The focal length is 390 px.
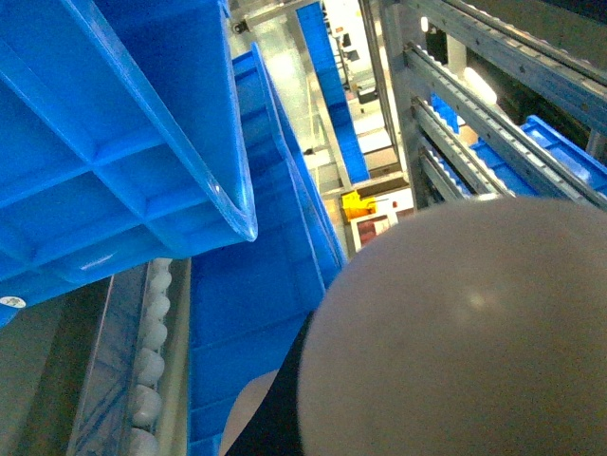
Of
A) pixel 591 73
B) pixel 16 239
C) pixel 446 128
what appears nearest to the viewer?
pixel 16 239

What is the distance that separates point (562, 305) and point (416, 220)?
0.091 ft

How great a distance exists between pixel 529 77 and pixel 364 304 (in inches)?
22.04

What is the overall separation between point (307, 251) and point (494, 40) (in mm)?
407

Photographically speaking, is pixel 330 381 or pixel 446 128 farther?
pixel 446 128

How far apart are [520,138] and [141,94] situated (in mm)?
642

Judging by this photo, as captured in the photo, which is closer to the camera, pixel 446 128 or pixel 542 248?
pixel 542 248

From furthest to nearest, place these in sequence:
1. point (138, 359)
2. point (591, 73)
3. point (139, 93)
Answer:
point (591, 73)
point (138, 359)
point (139, 93)

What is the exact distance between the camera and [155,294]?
42.2 centimetres

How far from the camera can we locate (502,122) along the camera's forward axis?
2.165ft

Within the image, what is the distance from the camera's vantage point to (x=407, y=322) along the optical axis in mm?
61

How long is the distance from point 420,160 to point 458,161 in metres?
0.213

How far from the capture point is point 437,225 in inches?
2.69

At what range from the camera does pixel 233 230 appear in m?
0.168

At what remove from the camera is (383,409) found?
59 mm

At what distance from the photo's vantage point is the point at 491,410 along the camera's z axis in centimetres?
5.2

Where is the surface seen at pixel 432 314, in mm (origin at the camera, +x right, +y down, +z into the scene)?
(19, 12, 60)

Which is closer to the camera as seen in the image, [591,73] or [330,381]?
[330,381]

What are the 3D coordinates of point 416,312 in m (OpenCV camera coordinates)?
(0.017, 0.012, 0.061)

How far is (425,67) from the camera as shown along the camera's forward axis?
3.051 ft

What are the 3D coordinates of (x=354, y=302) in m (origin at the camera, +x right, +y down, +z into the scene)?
(0.008, 0.012, 0.069)

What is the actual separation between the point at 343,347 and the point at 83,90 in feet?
0.343

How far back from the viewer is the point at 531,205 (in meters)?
0.065
